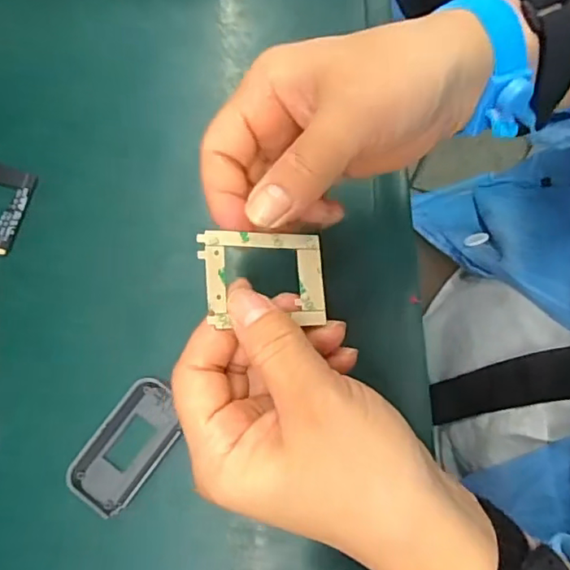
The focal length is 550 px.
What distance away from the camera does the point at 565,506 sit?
0.330 meters

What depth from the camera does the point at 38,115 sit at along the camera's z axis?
367 millimetres

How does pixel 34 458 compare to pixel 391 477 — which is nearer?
pixel 391 477

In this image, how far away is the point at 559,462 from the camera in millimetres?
337

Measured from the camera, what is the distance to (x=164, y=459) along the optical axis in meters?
0.308

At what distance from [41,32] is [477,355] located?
379 mm

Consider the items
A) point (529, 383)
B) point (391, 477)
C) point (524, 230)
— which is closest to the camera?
point (391, 477)

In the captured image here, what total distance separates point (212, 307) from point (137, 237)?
14.9 centimetres

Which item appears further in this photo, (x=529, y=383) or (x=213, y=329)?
(x=529, y=383)

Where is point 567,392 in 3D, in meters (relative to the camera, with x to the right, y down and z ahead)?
(0.170, 0.066, 0.336)

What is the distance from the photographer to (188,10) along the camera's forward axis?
38.5cm

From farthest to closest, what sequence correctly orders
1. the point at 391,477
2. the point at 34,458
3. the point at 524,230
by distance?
the point at 524,230
the point at 34,458
the point at 391,477

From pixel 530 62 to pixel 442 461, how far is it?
29.9 centimetres

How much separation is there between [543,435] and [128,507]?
0.254m

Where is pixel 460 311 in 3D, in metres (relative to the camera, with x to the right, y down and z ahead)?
(0.137, 0.021, 0.436)

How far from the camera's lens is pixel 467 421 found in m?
0.398

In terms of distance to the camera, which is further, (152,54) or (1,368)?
(152,54)

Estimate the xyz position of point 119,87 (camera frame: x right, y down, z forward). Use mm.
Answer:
(-111, -132, 374)

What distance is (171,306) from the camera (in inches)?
13.23

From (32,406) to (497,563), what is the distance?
0.853 feet

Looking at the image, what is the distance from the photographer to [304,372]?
196 millimetres

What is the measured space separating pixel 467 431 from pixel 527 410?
5.8 centimetres

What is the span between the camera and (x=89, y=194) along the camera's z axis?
1.164ft
